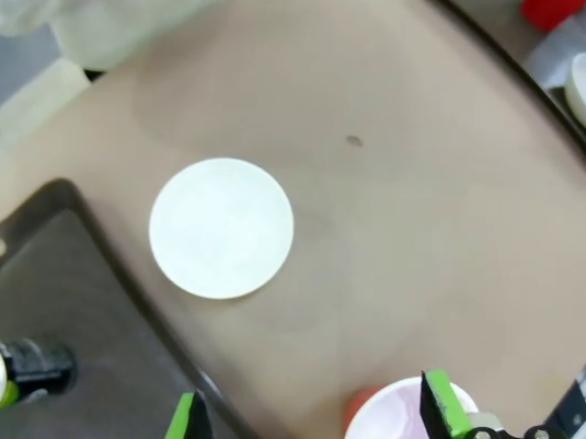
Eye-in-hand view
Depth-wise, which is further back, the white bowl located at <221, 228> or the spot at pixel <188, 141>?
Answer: the spot at pixel <188, 141>
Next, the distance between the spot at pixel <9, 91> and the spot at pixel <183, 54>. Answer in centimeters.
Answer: about 146.6 centimeters
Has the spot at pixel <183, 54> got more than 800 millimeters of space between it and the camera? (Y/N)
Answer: N
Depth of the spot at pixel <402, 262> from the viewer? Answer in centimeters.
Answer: about 35.2 centimeters
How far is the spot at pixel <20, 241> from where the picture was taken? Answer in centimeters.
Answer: about 32.7 centimeters
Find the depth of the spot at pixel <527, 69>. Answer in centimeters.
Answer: about 43.4 centimeters
